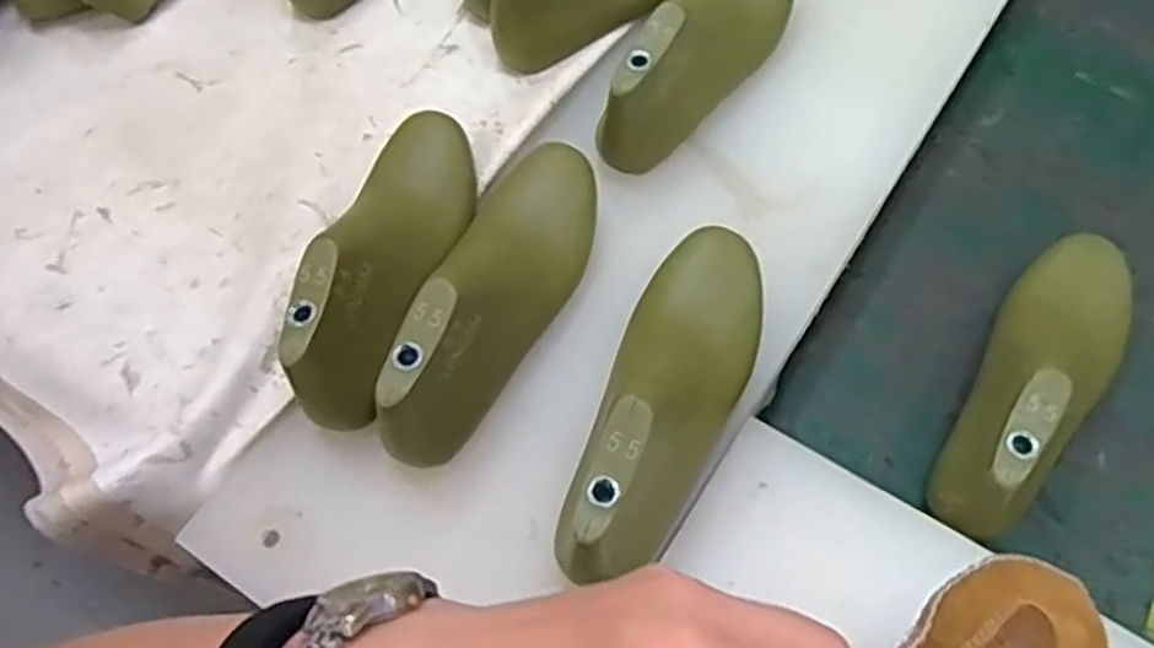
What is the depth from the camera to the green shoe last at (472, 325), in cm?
52.8
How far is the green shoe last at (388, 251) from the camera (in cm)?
54.4
